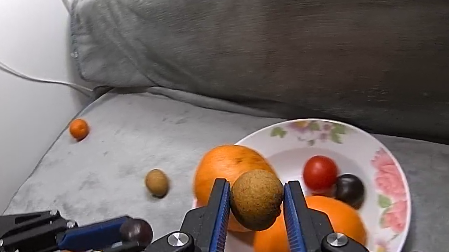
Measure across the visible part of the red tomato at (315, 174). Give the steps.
Actual span: about 3.1 cm
Edges: (301, 172), (337, 177)
Span in the image = sqrt((337 - 301)^2 + (177 - 172)^2) = 36 px
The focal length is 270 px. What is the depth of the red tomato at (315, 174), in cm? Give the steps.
Distance = focal length * actual span / span in the image = 270 * 3.1 / 36 = 23.2 cm
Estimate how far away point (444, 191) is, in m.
0.19
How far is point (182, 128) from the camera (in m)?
0.35
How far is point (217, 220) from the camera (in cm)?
9.0
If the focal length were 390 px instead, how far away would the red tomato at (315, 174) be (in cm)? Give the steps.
Distance = focal length * actual span / span in the image = 390 * 3.1 / 36 = 33.6 cm
